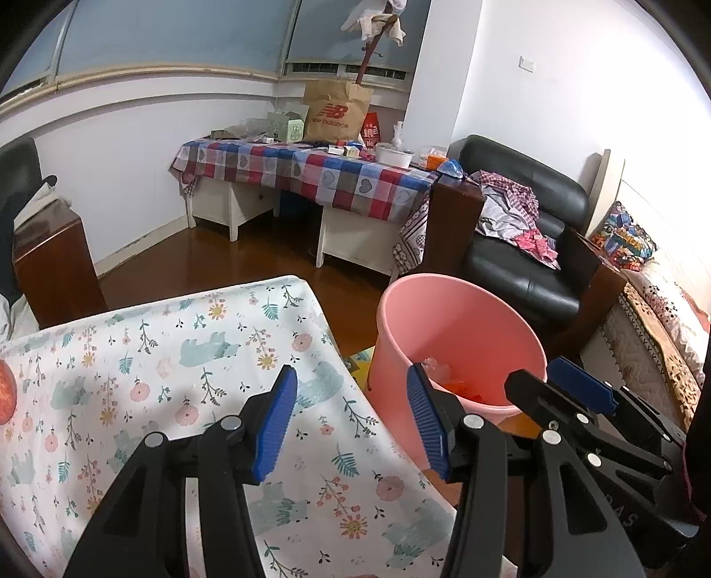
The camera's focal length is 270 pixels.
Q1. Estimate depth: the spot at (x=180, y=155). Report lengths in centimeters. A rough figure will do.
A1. approx. 110 centimeters

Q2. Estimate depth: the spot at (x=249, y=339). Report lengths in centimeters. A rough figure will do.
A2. approx. 28 centimeters

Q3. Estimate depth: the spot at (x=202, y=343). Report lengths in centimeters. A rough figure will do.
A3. approx. 26 centimeters

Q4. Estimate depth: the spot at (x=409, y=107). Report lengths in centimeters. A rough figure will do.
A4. approx. 120 centimeters

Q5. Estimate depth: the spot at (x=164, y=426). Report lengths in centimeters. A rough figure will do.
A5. approx. 18 centimeters

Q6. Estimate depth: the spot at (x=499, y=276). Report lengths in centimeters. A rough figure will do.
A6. approx. 88 centimeters

